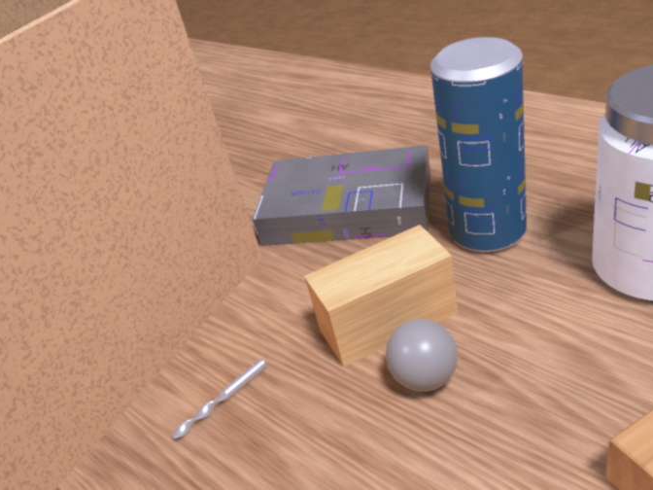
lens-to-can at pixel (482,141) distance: 40.3 cm
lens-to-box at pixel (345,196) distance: 49.9 cm
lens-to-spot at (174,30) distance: 39.2 cm
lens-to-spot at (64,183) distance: 34.8 cm
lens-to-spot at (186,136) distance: 41.6 cm
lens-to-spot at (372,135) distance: 61.7 cm
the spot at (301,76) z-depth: 75.1 cm
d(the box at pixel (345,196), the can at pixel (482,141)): 12.8 cm
